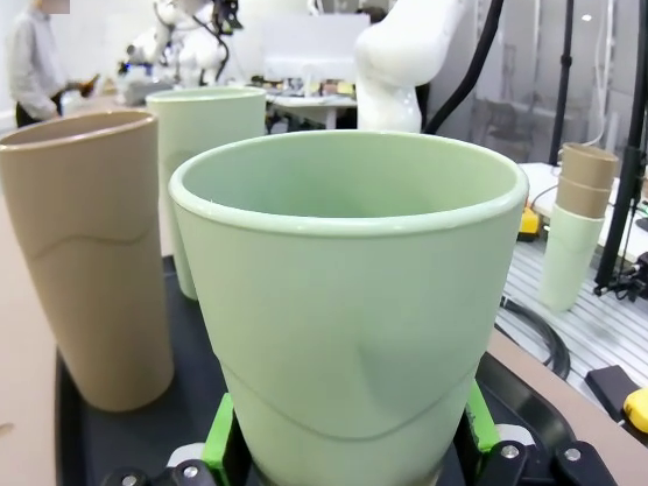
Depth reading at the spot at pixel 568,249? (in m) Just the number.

0.54

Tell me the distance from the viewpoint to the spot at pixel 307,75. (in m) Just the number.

2.07

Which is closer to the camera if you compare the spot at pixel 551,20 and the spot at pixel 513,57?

spot at pixel 551,20

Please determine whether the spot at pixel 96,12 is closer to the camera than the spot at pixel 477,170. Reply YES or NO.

NO.

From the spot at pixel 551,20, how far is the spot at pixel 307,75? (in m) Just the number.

1.70

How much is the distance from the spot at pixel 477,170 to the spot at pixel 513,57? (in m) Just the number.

3.17

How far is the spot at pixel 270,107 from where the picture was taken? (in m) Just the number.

2.17

